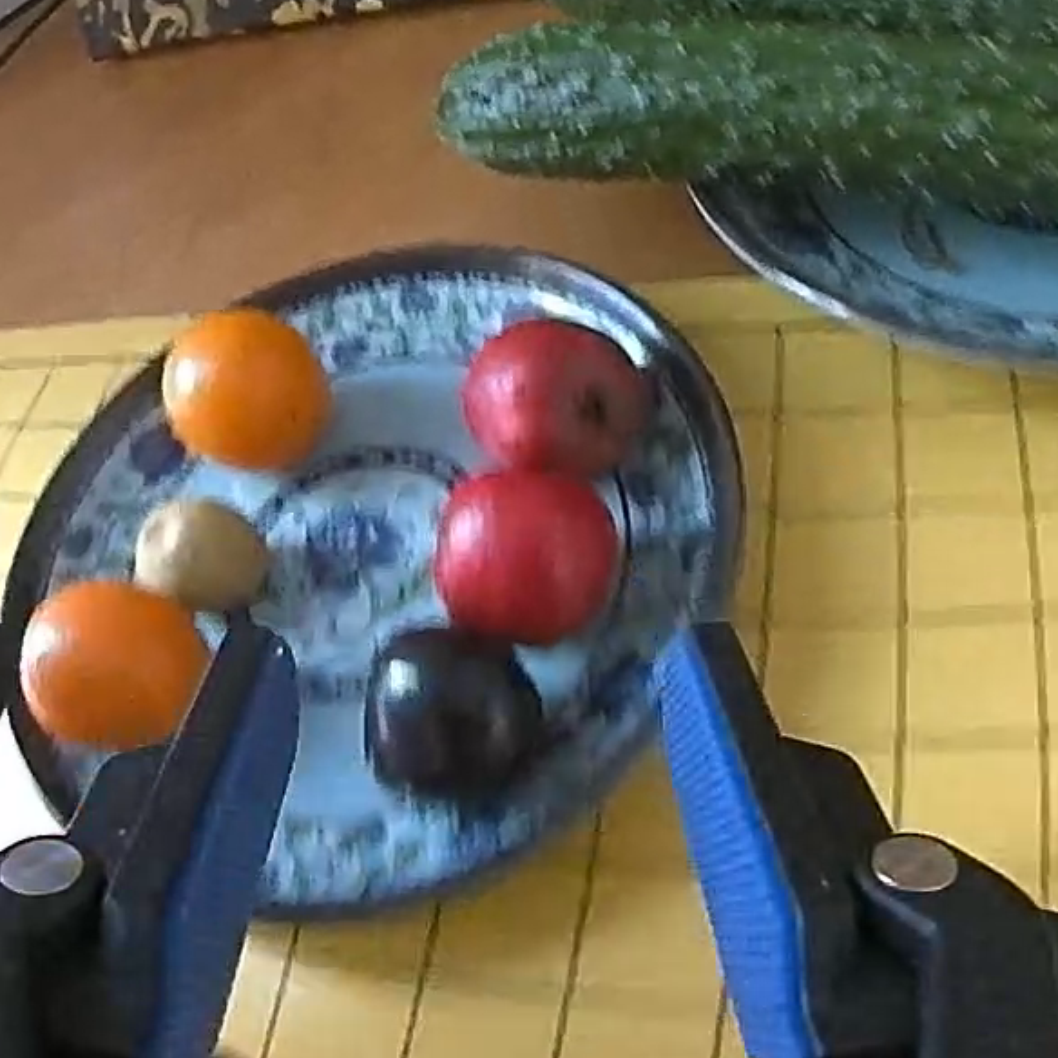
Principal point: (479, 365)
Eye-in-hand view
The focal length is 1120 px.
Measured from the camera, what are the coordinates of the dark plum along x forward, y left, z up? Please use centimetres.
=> (15.7, 0.4, -5.0)
